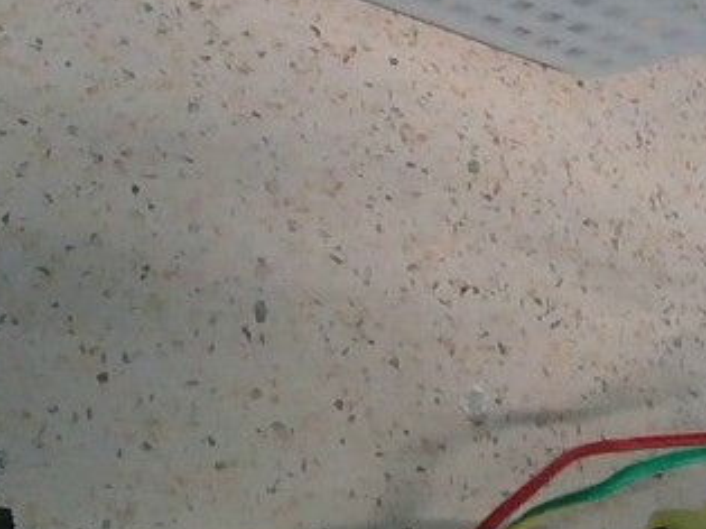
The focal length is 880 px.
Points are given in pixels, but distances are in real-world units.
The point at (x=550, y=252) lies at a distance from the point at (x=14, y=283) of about 6.0 inches.
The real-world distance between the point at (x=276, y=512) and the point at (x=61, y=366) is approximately 2.3 inches.
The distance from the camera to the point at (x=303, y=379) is 8.2 inches.
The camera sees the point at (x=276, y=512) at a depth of 7.7 inches.
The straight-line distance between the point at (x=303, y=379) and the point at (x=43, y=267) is 2.6 inches.
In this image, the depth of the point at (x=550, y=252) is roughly 10.3 inches.
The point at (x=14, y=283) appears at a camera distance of 7.2 inches.
